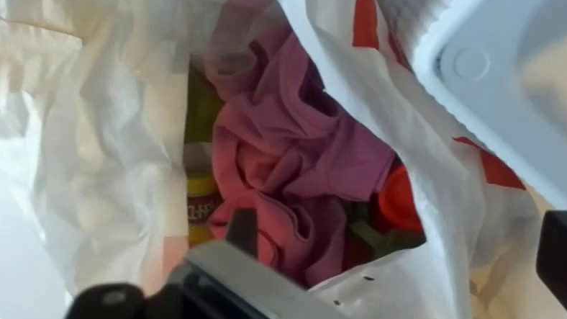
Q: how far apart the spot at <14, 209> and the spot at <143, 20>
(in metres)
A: 0.293
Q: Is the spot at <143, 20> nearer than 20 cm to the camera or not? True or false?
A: False
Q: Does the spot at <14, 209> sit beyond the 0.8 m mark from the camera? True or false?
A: False
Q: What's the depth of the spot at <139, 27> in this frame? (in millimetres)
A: 267
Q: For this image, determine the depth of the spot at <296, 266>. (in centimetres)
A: 35.1
